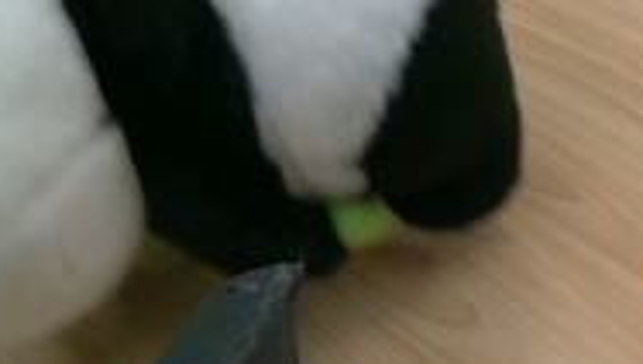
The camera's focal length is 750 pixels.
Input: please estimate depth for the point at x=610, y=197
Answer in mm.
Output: Maybe 256 mm.
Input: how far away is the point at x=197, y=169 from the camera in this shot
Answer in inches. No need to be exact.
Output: That's 8 in.
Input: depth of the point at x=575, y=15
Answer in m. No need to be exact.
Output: I'd estimate 0.35 m.
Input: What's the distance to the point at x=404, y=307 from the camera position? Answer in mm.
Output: It's 242 mm away.
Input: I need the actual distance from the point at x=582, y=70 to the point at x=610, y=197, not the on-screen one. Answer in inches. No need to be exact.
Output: Just about 3 in.
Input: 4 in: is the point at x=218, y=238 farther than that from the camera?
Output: yes
